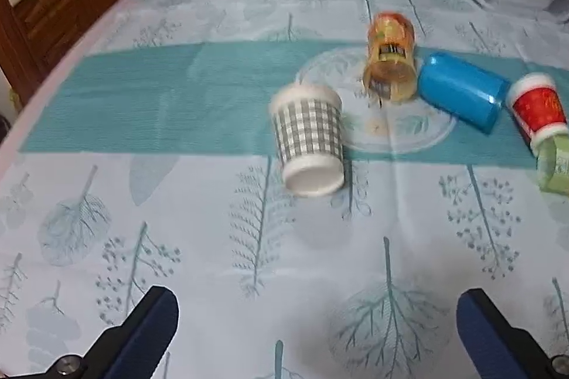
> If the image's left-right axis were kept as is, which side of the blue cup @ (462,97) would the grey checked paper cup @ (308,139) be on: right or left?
left
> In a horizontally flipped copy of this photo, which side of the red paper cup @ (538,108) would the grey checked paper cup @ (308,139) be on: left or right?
right
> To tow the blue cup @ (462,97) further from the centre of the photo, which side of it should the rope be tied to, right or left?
right
